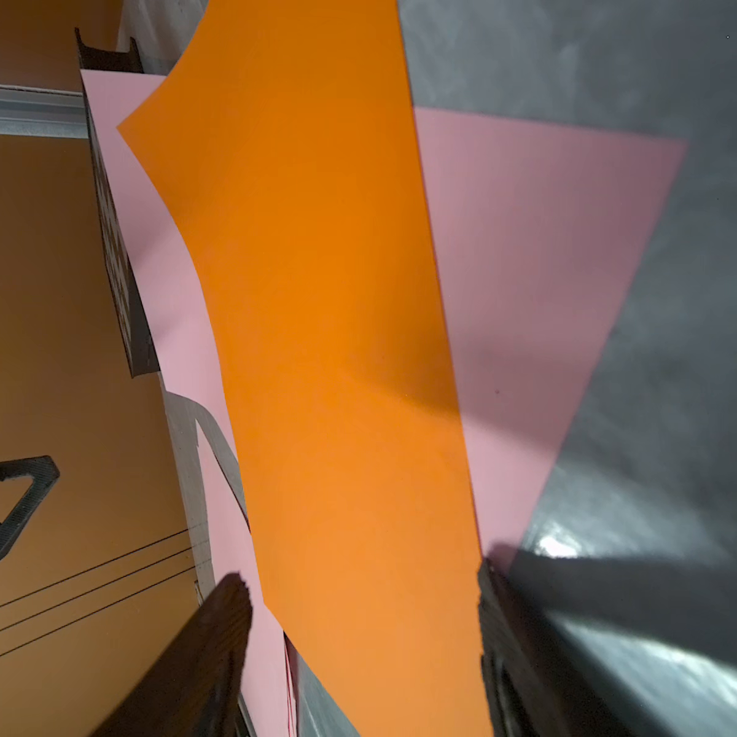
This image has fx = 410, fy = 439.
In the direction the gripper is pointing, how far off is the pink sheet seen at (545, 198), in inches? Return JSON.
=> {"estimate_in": 0.5}
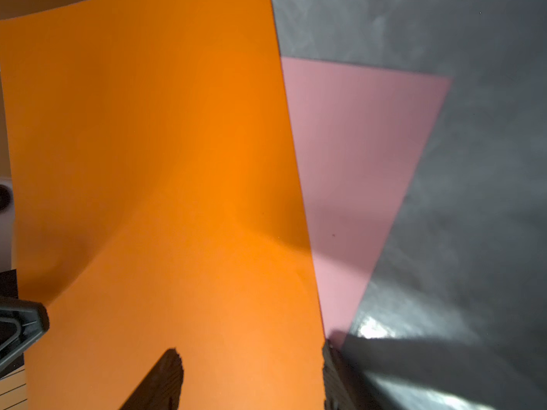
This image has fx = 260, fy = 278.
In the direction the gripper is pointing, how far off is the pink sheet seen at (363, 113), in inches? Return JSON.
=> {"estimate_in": 0.4}
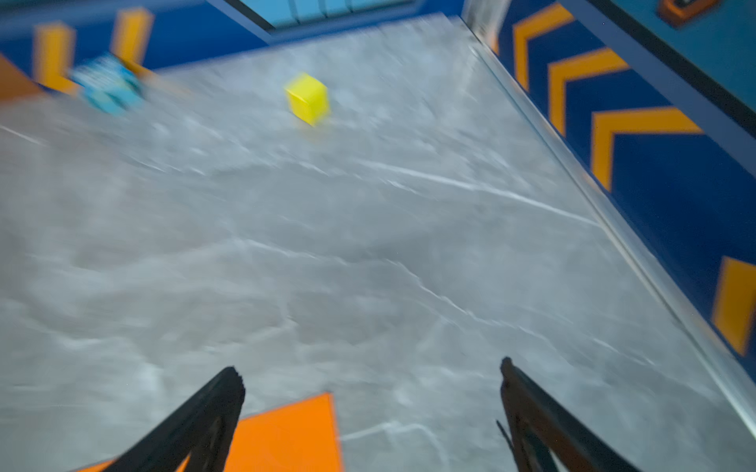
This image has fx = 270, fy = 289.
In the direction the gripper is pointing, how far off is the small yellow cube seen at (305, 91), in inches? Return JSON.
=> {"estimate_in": 9.4}
